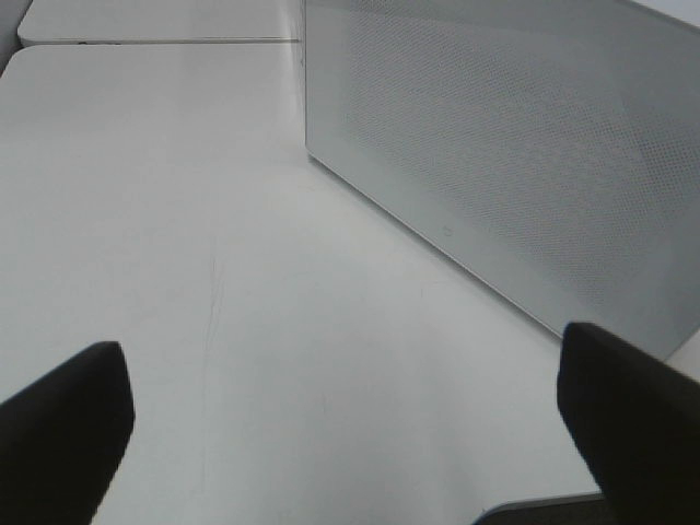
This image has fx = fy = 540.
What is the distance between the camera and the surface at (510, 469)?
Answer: Depth: 36.7 centimeters.
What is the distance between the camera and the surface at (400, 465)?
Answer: Depth: 36.5 centimeters.
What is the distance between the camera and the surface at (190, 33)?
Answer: Depth: 71.3 centimeters.
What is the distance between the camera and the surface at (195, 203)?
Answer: Depth: 51.3 centimeters.
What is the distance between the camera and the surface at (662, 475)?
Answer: Depth: 8.8 centimeters.
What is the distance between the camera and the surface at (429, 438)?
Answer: Depth: 37.8 centimeters.
